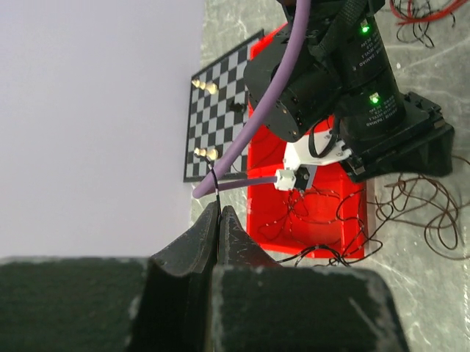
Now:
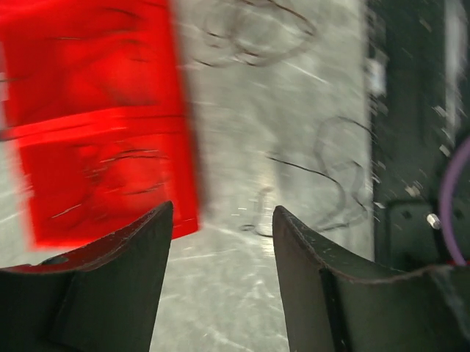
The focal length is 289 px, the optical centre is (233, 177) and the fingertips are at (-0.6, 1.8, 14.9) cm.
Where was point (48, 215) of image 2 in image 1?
[257, 227]
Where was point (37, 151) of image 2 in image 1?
[257, 184]
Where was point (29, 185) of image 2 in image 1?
[249, 206]
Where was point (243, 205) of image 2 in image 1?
[404, 247]
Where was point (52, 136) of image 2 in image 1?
[268, 175]
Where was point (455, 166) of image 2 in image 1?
out of view
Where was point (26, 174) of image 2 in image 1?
[249, 198]
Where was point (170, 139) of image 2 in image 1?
[347, 184]
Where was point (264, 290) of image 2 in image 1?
[421, 334]
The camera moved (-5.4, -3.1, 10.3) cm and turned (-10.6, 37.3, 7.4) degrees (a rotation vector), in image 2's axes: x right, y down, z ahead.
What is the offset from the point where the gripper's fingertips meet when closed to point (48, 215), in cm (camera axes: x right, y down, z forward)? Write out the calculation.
Same point in image 1: (257, 227)
Lens distortion: small
With the camera's turn undone = (257, 227) rotated by (10.6, -37.3, -7.4) degrees = (54, 185)
Parallax in y = 185 − 215 = -30 px
Pixels from centre = 185 − 177 = 8 px
Depth = (focal length × move down − pixels from centre × move ahead) ÷ parallax = (289 × (-3.1) − 8 × 10.3) ÷ (-30) = (-895.9 − 82.4) ÷ (-30) = -978.3 ÷ (-30) = 32.6 cm
Right of the camera ≈ -21.3 cm
Down from the camera ≈ 4.3 cm
Offset = (right, down, depth) − fingertips = (-21.3, 4.3, 32.6) − (-0.6, 1.8, 14.9) = (-20.7, 2.5, 17.7) cm
If I closed now, would that point be between the fingertips? no
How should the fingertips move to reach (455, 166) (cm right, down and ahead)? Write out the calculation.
Same point in image 1: out of view, so can't triangulate
Depth ≈ 24.7 cm
Right of the camera ≈ 19.3 cm
Down from the camera ≈ -1.0 cm
Offset = (right, down, depth) − fingertips = (19.3, -1.0, 24.7) − (-0.6, 1.8, 14.9) = (19.9, -2.8, 9.8) cm
If I closed now, would that point be between the fingertips? no
